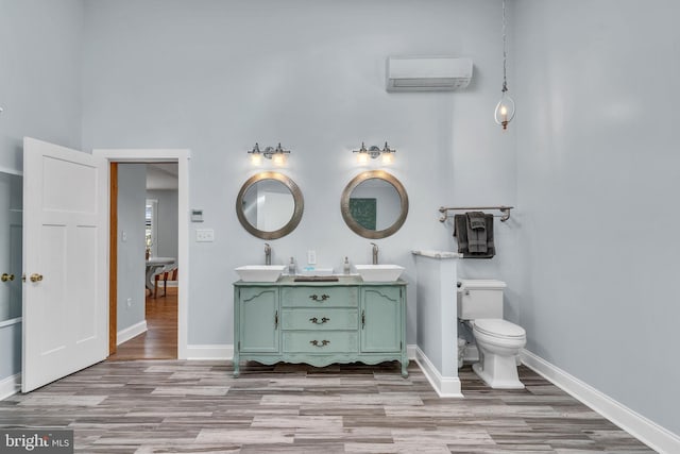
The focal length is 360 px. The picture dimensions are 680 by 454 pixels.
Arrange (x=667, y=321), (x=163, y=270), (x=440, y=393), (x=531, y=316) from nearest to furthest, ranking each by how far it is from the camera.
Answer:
(x=667, y=321) < (x=440, y=393) < (x=531, y=316) < (x=163, y=270)

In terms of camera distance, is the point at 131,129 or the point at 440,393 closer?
the point at 440,393

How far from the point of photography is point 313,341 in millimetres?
2973

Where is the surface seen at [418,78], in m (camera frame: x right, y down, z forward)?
(0.71, -1.36, 3.29)

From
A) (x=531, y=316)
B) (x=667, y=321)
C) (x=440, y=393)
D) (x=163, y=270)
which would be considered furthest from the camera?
(x=163, y=270)

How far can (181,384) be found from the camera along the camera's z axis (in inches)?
111

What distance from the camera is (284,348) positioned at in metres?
2.97

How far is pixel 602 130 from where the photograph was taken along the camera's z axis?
7.79 feet

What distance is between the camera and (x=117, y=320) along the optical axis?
3.78 metres

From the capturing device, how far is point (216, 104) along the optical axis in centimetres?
347

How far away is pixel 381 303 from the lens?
300cm

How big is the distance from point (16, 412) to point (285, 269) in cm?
209

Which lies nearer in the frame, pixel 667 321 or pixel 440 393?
pixel 667 321

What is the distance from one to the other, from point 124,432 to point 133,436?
91 millimetres

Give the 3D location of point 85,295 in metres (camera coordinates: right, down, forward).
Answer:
(-2.22, 0.59, 3.13)

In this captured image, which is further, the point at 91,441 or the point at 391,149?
the point at 391,149

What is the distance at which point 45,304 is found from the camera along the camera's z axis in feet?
9.04

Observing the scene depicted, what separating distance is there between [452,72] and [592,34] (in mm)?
1074

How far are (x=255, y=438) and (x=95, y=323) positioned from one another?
2.09 meters

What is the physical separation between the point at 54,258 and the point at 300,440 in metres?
2.38

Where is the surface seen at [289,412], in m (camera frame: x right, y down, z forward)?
(-0.34, 1.23, 2.39)

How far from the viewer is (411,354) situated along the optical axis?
11.1 feet

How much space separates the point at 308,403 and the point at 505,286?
2.03m
